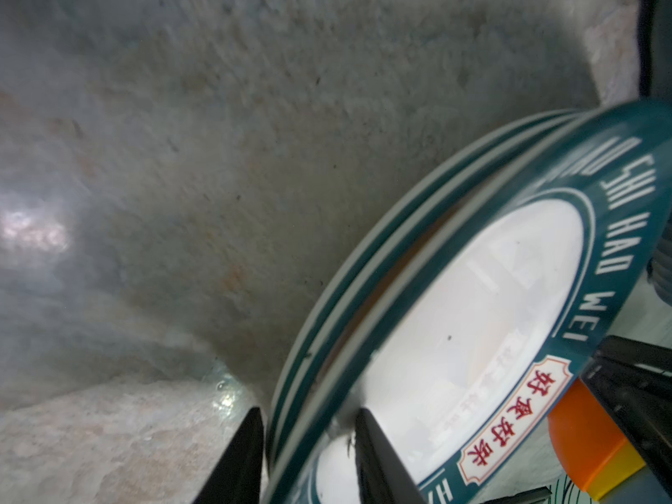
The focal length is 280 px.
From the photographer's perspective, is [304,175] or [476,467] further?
[476,467]

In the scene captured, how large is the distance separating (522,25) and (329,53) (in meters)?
0.070

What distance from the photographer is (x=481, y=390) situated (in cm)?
16.4

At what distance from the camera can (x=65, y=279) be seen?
0.202 ft

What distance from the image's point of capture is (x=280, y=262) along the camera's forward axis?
9.0cm

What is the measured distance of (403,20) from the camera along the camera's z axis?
79 mm

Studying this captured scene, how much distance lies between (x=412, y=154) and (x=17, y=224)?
10.6 cm

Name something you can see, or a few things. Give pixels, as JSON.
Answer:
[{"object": "top plate", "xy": [477, 314]}]

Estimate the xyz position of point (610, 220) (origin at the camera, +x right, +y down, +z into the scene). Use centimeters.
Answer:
(10.6, -1.1, 12.2)

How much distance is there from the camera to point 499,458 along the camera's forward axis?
18.0 centimetres

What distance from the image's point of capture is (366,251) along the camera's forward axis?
7.5cm

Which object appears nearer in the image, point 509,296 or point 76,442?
point 76,442

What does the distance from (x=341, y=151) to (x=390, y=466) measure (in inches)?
3.09

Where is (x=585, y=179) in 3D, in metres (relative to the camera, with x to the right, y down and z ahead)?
(0.080, -0.022, 0.101)

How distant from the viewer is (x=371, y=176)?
94 millimetres

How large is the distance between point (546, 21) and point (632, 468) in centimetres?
29.3

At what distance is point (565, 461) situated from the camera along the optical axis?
0.269 m

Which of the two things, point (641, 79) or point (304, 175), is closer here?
point (304, 175)
